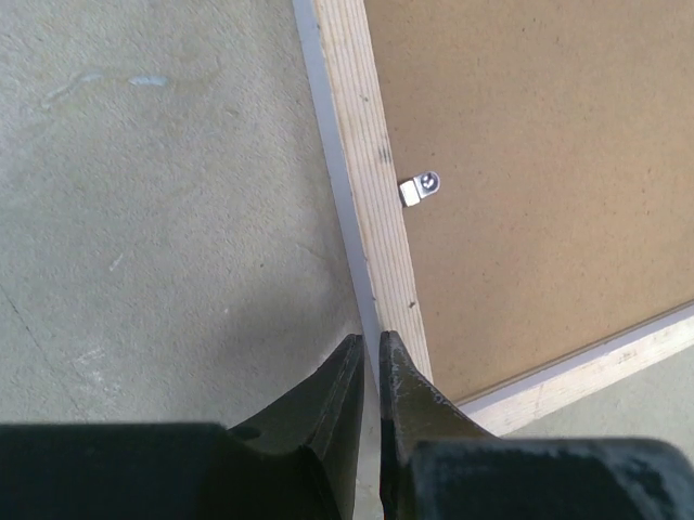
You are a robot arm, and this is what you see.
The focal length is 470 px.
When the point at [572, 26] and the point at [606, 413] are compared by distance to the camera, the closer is the point at [572, 26].
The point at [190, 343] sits 0.153 meters from the camera.
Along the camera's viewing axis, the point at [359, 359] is 0.123 meters out.
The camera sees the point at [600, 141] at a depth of 0.178 meters.
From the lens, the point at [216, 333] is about 0.154 meters away.
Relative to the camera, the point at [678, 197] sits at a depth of 0.195 meters.
